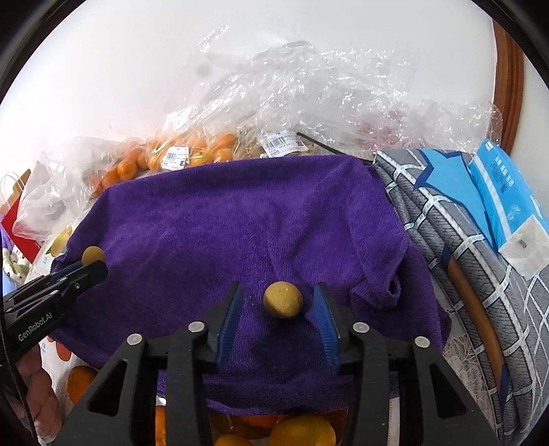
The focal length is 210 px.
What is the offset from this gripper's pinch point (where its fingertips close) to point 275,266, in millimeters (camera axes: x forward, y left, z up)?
(26, 4, 13)

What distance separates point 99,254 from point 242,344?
5.85 inches

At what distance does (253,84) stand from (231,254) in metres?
0.264

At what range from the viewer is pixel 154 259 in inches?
6.73

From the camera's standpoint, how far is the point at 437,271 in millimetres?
134

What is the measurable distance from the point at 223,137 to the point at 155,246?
7.11 inches

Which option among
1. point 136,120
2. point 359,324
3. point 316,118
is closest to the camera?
point 359,324

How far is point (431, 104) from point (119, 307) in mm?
527

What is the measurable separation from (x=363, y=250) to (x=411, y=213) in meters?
0.062

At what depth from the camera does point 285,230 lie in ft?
0.574

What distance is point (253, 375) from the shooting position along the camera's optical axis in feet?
0.344

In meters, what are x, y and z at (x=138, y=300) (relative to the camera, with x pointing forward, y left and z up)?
(0.142, 0.117, -0.056)

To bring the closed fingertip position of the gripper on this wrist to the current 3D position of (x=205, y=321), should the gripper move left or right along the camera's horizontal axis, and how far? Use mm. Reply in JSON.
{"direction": "left", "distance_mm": 32}

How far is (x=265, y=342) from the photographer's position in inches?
4.68

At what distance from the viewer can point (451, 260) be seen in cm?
11.6

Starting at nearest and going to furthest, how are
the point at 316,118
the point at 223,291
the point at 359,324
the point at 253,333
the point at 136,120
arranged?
1. the point at 359,324
2. the point at 253,333
3. the point at 223,291
4. the point at 316,118
5. the point at 136,120

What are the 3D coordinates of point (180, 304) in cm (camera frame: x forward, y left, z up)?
(14.1, 7.4, -5.3)

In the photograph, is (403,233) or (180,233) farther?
(180,233)

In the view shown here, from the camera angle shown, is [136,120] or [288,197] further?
[136,120]

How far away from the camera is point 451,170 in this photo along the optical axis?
172 mm

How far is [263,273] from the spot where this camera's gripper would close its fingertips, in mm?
28

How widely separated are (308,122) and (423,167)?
157 millimetres

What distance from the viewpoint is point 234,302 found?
0.314ft

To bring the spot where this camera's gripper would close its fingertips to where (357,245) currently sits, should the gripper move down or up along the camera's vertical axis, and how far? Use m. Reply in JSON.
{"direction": "up", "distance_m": 0.028}

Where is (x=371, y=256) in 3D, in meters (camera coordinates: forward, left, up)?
(0.136, -0.064, -0.016)

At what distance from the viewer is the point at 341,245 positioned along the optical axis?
0.539ft

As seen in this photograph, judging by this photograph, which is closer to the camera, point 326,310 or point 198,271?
point 326,310
